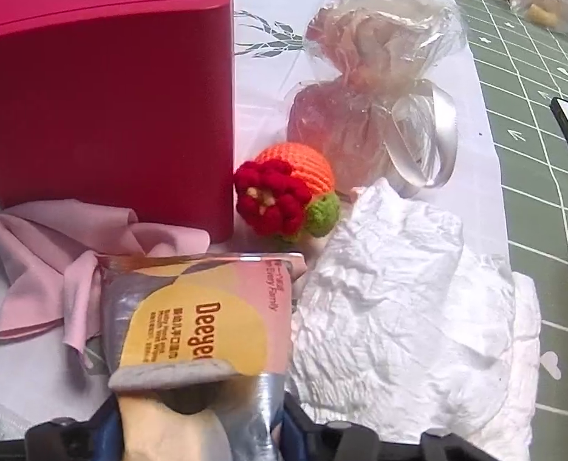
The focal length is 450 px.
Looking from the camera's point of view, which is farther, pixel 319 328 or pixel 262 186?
pixel 262 186

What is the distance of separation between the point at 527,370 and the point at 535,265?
0.082 meters

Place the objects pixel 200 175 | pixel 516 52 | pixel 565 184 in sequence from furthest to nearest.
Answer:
pixel 516 52, pixel 565 184, pixel 200 175

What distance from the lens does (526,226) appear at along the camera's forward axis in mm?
247

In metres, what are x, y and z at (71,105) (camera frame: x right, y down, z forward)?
(-0.075, -0.049, 0.151)

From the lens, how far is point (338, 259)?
17.1 centimetres

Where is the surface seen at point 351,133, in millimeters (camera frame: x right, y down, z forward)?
(33, -47, 217)

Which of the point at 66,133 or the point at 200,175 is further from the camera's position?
the point at 200,175

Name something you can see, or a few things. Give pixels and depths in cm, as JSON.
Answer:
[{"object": "red box", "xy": [101, 87], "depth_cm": 14.7}, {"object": "pink cloth", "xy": [46, 276], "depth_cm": 17.5}]

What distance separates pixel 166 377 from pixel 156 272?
0.046 meters

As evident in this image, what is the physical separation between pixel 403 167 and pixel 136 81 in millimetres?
119

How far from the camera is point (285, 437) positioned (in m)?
0.109

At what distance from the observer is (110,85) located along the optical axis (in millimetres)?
147

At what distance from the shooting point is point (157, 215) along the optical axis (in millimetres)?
197

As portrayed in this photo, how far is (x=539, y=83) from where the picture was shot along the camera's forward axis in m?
0.383

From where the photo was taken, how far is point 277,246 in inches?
8.44

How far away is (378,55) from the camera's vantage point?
0.638 feet

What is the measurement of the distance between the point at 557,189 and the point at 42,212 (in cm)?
31.1
